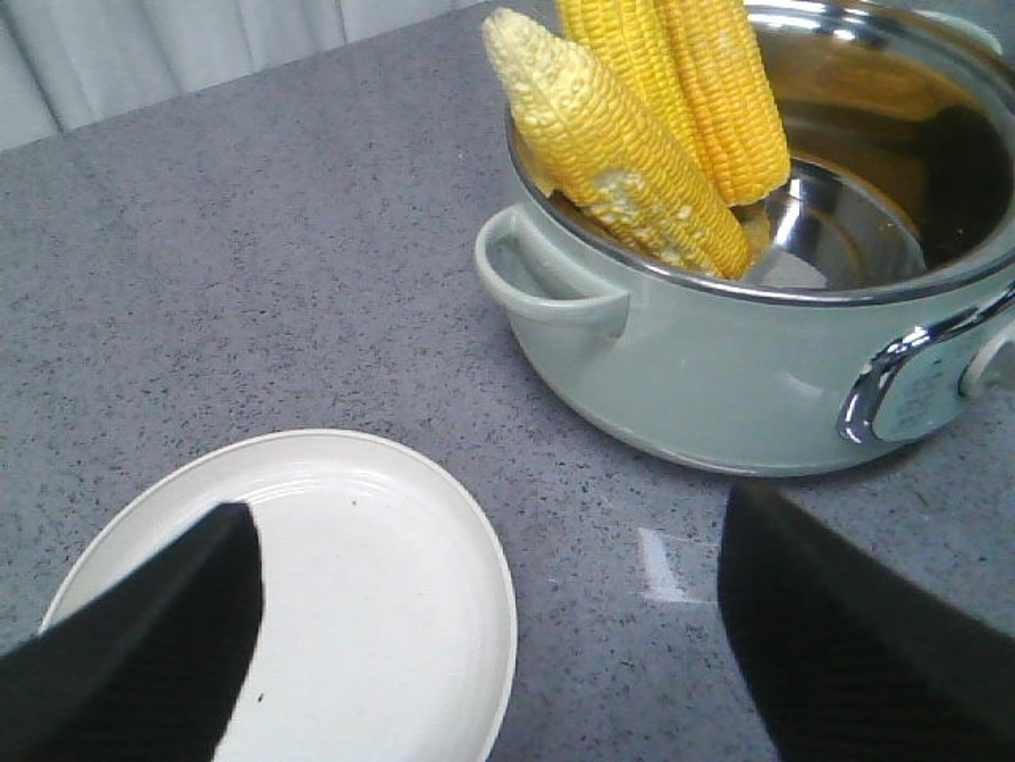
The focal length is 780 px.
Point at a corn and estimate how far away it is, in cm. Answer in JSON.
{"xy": [605, 150], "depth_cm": 30.4}
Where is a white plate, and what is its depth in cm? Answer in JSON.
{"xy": [383, 659], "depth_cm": 33.4}
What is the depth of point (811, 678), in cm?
8.4
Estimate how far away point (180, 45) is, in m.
0.63
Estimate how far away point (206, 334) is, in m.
0.47
